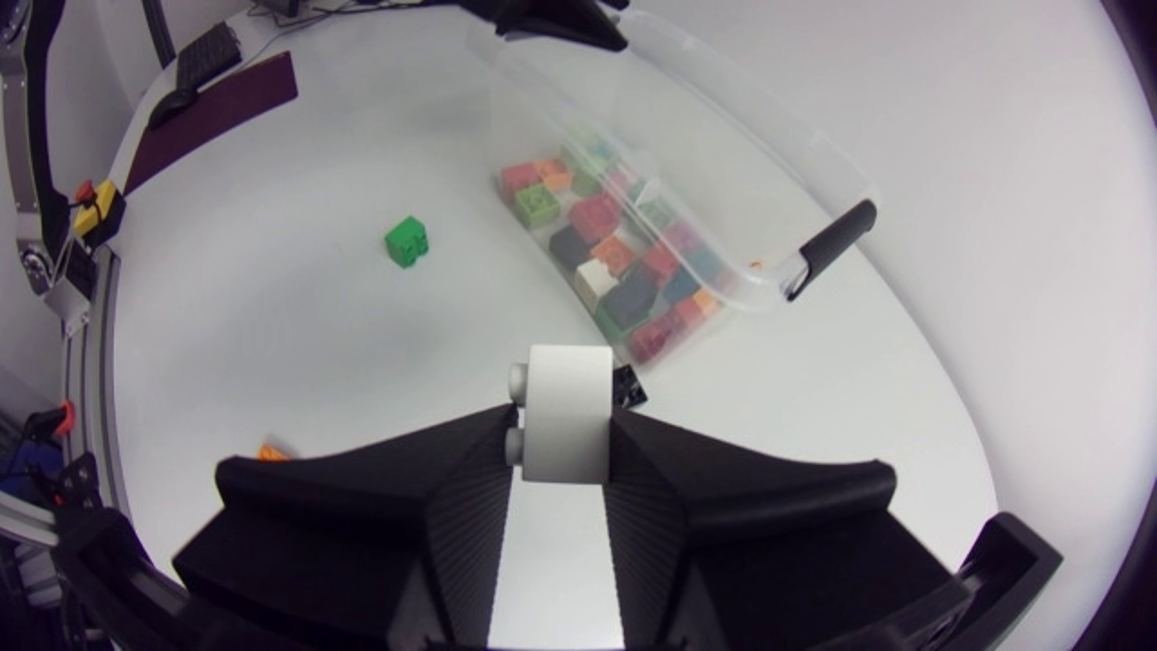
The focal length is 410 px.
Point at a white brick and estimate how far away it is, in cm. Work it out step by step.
Position in the image: (570, 391)
Endpoints: (519, 415), (611, 415)
Apparent size = 611 − 519 = 92 px
Physical size ≈ 2.1 cm
Depth = focal length × physical size ÷ apparent size = 410 × 2.1 ÷ 92 = 9.4 cm
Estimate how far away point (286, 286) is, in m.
0.314
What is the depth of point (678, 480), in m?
0.050
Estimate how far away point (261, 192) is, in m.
0.367
